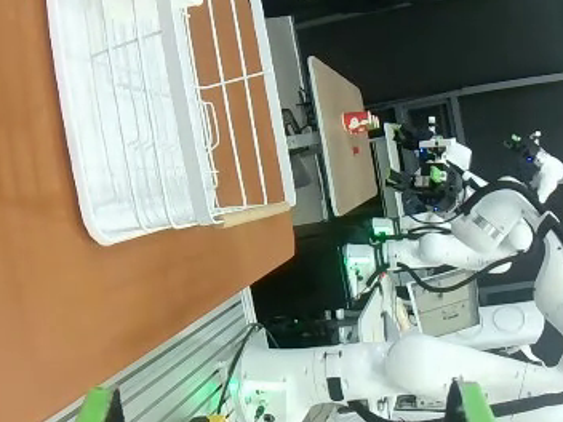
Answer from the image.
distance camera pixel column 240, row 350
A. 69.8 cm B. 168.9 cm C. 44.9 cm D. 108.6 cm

D

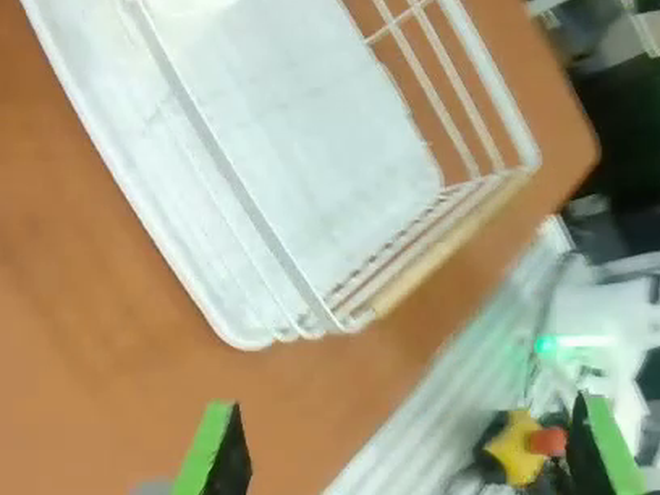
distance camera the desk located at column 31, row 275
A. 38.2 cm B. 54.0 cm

A

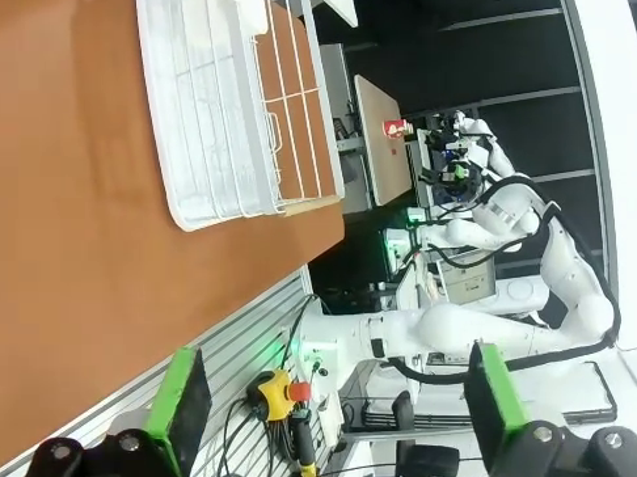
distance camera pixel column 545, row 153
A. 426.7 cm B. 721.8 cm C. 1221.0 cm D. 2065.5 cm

A

